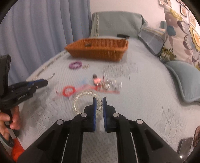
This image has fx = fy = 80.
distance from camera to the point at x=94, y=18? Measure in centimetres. 92.8 cm or so.
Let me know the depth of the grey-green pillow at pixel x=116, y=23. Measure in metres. Its depth is about 0.895 m.
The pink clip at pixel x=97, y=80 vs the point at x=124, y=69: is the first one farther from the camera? no
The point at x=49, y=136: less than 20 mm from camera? no
